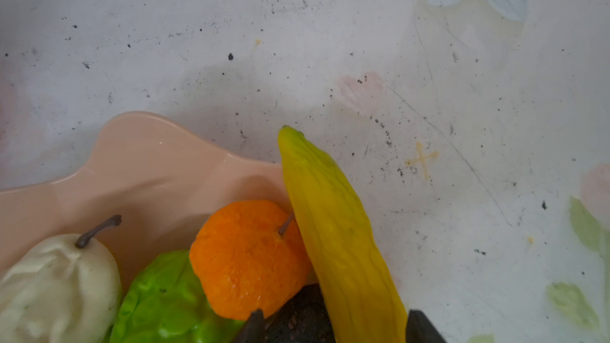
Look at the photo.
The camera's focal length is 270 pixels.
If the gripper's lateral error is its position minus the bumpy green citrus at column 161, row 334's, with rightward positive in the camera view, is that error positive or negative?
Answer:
Positive
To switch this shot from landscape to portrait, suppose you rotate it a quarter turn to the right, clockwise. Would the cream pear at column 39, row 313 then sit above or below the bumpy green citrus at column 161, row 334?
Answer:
Above
